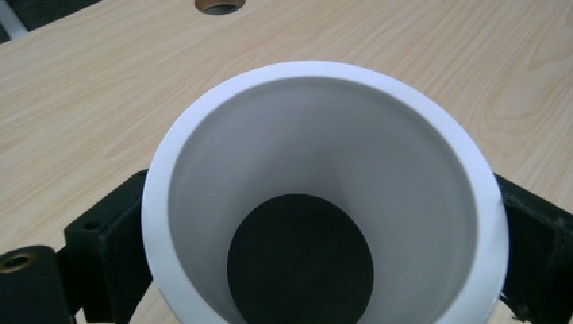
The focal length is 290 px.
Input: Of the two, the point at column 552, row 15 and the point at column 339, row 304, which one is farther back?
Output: the point at column 552, row 15
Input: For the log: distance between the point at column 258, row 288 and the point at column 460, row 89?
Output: approximately 21 centimeters
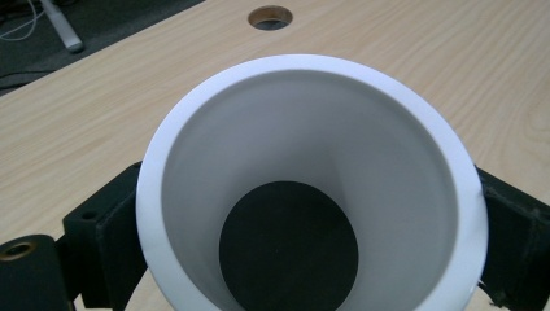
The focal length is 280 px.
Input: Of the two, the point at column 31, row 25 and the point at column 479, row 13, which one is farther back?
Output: the point at column 31, row 25
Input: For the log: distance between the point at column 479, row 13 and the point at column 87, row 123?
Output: approximately 40 centimeters
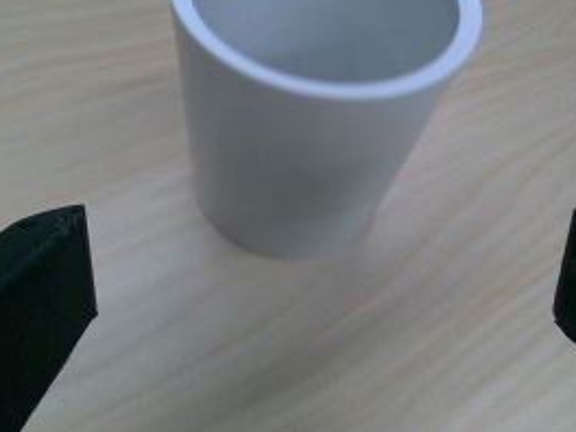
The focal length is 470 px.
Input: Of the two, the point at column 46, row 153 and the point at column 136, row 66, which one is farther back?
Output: the point at column 136, row 66
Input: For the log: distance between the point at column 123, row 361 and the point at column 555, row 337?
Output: approximately 16 centimeters
